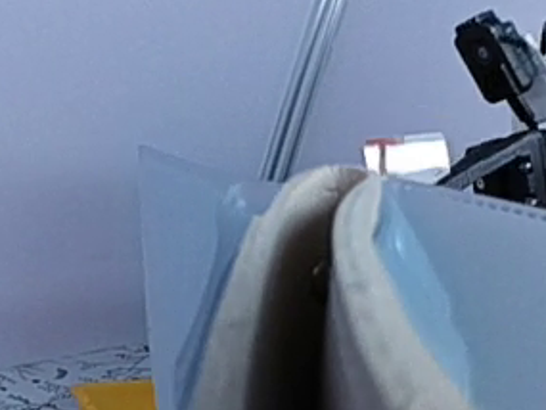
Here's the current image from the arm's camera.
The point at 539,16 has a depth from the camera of 28.7 inches.
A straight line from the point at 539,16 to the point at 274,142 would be 15.8 inches long.
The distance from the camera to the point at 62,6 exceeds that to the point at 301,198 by 20.5 inches.
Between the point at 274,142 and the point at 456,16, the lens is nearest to the point at 456,16.
